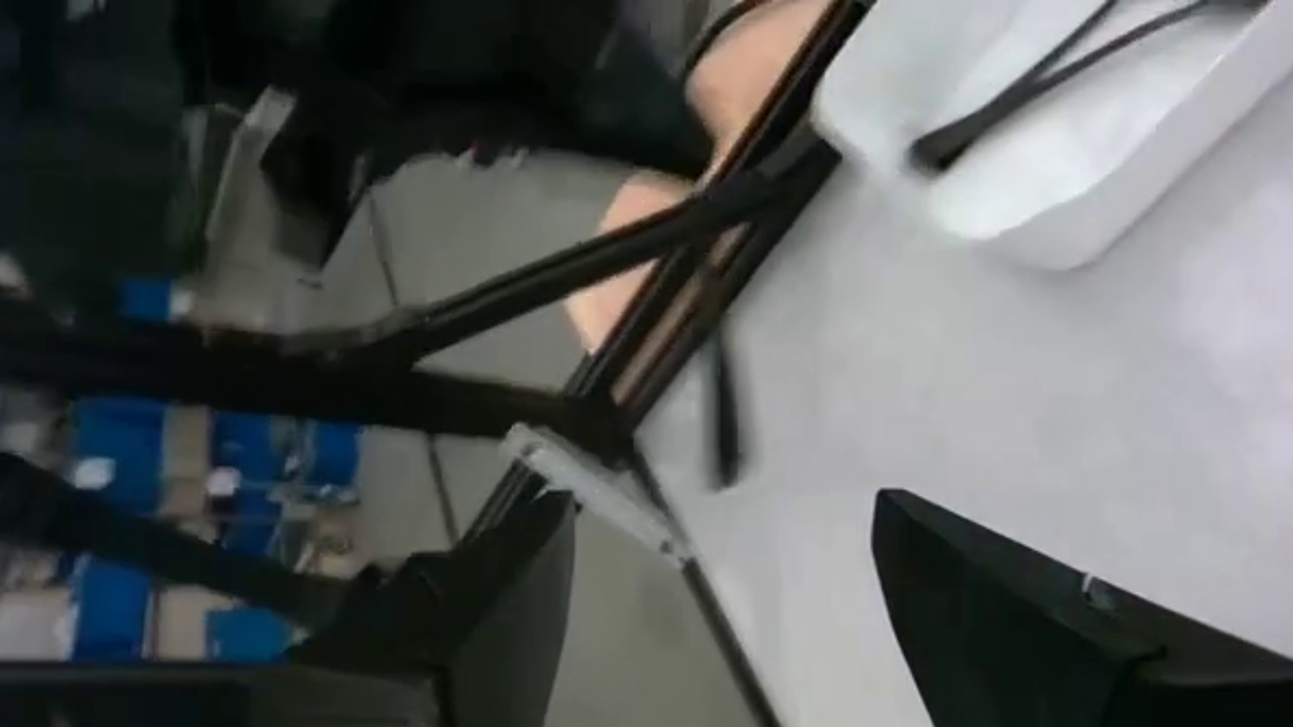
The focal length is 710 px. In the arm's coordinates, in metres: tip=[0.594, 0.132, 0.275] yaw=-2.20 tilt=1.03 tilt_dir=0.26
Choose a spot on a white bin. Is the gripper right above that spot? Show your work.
White bin: at (1054, 114)
Spot straight below the gripper: (1226, 532)
Gap right in the image ≈ -0.039 m
Gap up in the image ≈ 0.196 m
Image right, in the arm's axes = (cos(yaw), sin(yaw)) = (cos(-2.20), sin(-2.20)) = (-0.589, -0.808)
Image up, in the arm's axes = (-sin(yaw), cos(yaw)) = (0.808, -0.589)
Move = gap right × image right + gap up × image up = -0.039 × (-0.589, -0.808) + 0.196 × (0.808, -0.589) = (0.181, -0.084) m
New position = tip + move = (0.594, 0.132) + (0.181, -0.084) = (0.775, 0.048) m
Distance to move = √(0.181² + (-0.084)²) = 0.200 m
Lined up (within 0.02 m)? 0.200 ≥ 0.02, so no
